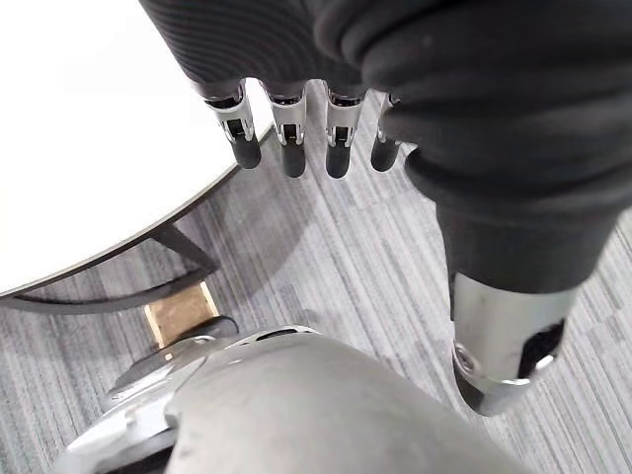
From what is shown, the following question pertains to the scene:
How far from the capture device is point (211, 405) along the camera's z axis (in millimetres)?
137

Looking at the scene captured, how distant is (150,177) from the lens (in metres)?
0.271

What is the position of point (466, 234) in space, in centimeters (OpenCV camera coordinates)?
(3.1, -0.2, 6.4)

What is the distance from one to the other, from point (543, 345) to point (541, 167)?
47mm

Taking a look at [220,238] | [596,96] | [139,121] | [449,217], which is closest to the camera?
[596,96]

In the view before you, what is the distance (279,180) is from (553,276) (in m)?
0.627

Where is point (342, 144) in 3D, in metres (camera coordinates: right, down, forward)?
(0.010, -0.059, 0.172)

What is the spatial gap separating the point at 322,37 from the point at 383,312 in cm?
61.3

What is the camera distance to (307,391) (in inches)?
5.07

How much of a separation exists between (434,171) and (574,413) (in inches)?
34.45

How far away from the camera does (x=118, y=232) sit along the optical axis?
25.8cm

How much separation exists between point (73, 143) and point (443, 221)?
33.5 centimetres

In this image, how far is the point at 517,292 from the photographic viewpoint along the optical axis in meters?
0.066

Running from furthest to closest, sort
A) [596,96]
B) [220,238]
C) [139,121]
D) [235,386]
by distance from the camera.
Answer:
[220,238] → [139,121] → [235,386] → [596,96]

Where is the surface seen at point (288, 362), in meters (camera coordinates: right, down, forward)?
(-0.018, 0.060, 0.153)

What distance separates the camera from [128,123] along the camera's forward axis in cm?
28.0

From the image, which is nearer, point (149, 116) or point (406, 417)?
point (406, 417)

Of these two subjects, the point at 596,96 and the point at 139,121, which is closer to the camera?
the point at 596,96

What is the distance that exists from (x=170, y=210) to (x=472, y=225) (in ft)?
0.876

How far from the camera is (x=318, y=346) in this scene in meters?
0.174

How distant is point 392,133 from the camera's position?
0.225 feet

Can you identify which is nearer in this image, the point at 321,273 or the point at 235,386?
the point at 235,386

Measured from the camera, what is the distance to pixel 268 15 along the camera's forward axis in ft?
0.215
